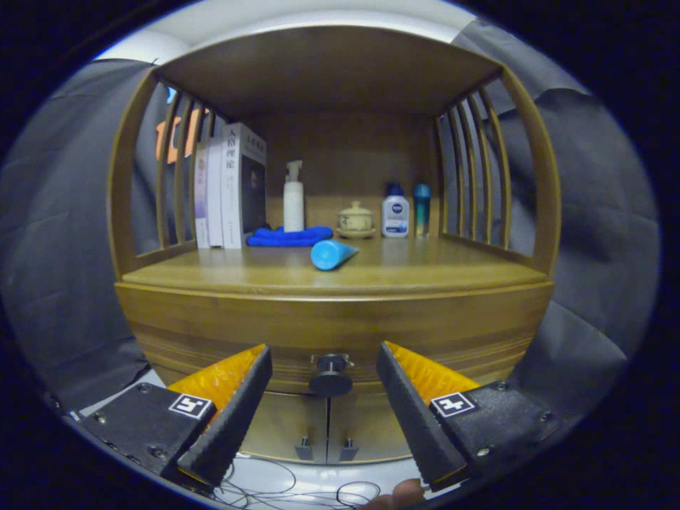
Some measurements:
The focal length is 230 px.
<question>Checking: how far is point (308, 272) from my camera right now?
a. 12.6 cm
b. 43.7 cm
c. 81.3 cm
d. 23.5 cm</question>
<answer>d</answer>
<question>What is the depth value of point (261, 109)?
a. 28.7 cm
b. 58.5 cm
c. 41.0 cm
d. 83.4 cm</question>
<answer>c</answer>
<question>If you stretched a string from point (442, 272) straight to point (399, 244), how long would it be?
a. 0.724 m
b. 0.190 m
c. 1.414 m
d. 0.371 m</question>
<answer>b</answer>
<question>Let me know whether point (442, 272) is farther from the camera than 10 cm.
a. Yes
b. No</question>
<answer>a</answer>
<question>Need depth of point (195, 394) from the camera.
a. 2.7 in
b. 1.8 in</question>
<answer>a</answer>
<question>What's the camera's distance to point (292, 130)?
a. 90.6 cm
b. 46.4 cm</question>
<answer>b</answer>
